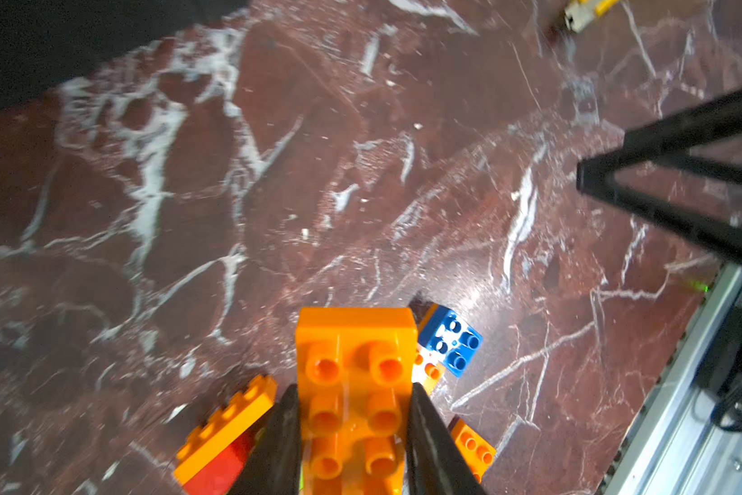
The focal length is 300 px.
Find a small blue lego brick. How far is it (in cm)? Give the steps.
Pixel: (448, 336)
Edge pixels: (435, 353), (463, 320)
Size in the image = √((463 − 435)² + (353 − 320)²) = 43 px
Real size ≈ 2.9 cm
Distance from the camera = focal length × real size ÷ size in the image = 300 × 2.9 ÷ 43 = 20.2 cm
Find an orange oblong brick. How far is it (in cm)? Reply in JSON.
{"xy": [211, 437], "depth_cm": 18.0}
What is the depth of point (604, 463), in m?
0.253
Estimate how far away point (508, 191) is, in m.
0.260
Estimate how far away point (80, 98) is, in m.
0.213
